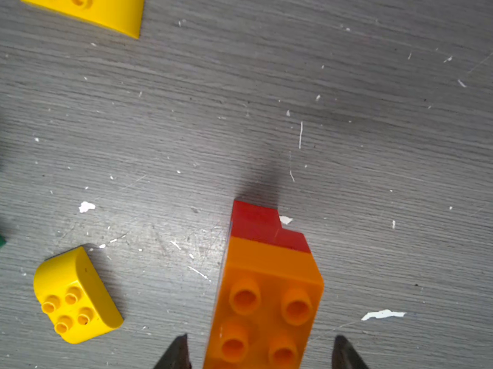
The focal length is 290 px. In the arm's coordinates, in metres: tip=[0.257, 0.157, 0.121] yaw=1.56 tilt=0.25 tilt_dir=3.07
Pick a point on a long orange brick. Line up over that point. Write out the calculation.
Long orange brick: at (260, 339)
Spot straight below the gripper: (267, 349)
Error right in the image ≈ -0.002 m
Error up in the image ≈ 0.002 m
Image right, in the arm's axes = (cos(yaw), sin(yaw)) = (cos(1.56), sin(1.56)) = (0.011, 1.000)
Image up, in the arm's axes = (-sin(yaw), cos(yaw)) = (-1.000, 0.011)
Move = error right × image right + error up × image up = -0.002 × (0.011, 1.000) + 0.002 × (-1.000, 0.011) = (-0.002, -0.002) m
New position = tip + move = (0.257, 0.157) + (-0.002, -0.002) = (0.255, 0.155) m
Length of the move = √((-0.002)² + (-0.002)²) = 0.003 m
Lined up to begin with (within 0.02 m)? 0.003 < 0.02, so yes
